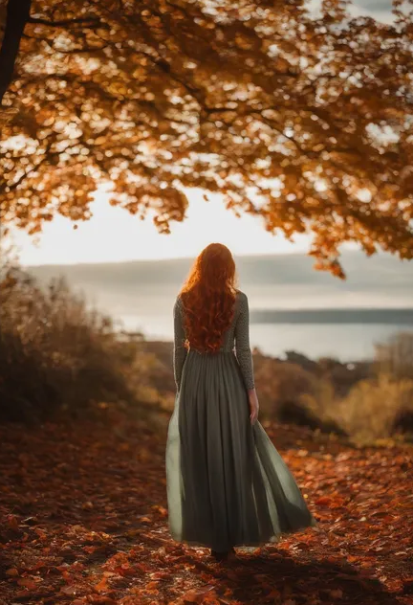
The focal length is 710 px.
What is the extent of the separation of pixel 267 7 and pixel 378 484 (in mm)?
4947

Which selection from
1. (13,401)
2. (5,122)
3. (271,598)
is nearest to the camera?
(271,598)

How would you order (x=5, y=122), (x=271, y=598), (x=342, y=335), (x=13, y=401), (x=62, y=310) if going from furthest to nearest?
(x=342, y=335)
(x=62, y=310)
(x=13, y=401)
(x=5, y=122)
(x=271, y=598)

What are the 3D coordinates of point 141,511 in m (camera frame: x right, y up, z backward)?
(-0.62, -1.97, -6.68)

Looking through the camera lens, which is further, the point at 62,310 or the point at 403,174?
the point at 62,310

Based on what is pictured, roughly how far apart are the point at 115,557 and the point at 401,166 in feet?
15.7

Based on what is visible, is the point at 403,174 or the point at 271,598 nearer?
the point at 271,598

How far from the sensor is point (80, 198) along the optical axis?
30.5 ft

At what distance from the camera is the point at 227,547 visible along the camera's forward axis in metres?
4.73

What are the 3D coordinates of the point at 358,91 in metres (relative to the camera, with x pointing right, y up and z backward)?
(1.57, 2.19, -7.40)

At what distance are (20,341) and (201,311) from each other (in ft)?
19.6

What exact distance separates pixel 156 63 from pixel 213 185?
1.89 m

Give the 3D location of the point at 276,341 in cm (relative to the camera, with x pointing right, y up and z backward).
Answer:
(489, -270, -4953)

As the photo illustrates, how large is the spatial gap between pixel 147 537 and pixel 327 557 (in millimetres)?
1585

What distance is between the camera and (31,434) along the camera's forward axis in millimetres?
8878

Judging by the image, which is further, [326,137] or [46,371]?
[46,371]

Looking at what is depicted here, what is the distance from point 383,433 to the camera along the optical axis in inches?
650

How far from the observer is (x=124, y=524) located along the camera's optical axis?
6219mm

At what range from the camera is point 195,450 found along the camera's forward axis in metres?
4.83

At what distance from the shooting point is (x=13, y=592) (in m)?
4.36

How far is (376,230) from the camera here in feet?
26.0

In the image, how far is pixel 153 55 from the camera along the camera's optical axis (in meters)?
7.76

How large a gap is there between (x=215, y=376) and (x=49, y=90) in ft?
15.4
